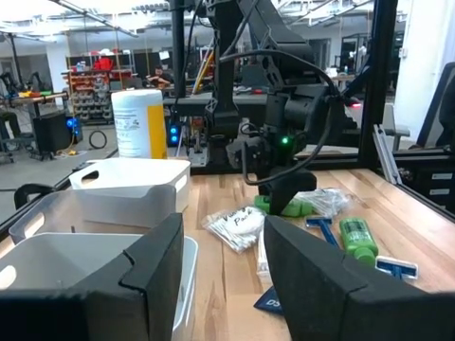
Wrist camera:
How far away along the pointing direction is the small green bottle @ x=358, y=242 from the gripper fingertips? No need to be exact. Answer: About 22 centimeters along the axis.
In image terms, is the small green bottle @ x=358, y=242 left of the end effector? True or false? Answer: False.
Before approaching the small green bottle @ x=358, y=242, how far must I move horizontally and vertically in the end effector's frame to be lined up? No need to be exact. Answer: Move 18 centimeters right and 14 centimeters down.
